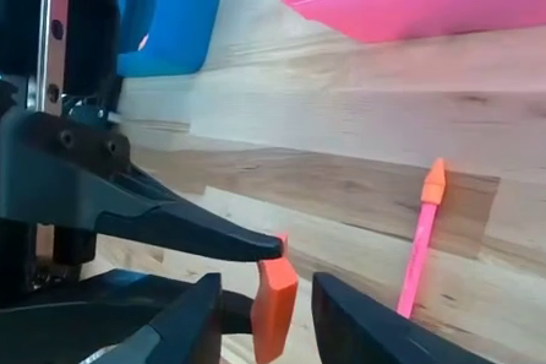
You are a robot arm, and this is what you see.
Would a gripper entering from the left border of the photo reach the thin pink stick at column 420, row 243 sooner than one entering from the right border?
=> No
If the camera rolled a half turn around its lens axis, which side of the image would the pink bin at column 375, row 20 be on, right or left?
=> Left
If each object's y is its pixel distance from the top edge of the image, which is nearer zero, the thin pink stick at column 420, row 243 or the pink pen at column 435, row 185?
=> The pink pen
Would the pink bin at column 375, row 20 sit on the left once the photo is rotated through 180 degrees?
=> Yes
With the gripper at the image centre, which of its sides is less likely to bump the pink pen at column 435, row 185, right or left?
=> Left
